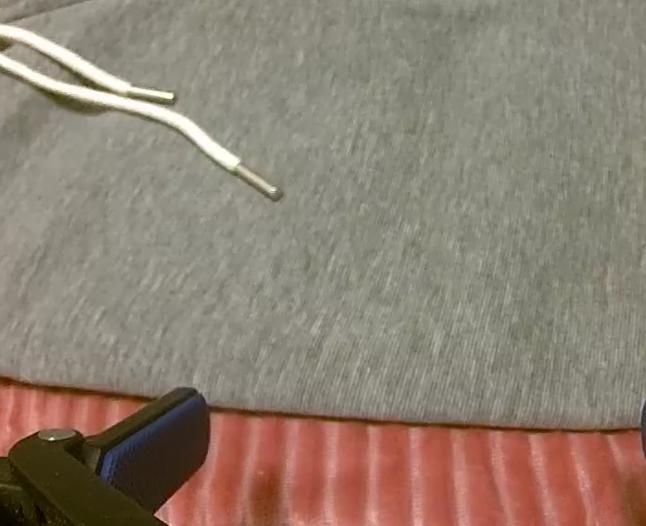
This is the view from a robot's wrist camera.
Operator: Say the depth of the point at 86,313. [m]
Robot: Depth: 0.242 m.
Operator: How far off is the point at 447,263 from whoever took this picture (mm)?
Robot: It's 232 mm away.
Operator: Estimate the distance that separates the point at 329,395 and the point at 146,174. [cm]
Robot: About 12.5 cm, straight-line.
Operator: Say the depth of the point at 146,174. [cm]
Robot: The camera is 27.8 cm from the point at 146,174.
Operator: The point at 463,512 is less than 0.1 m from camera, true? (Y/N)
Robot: N
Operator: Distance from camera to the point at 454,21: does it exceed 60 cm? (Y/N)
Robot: N
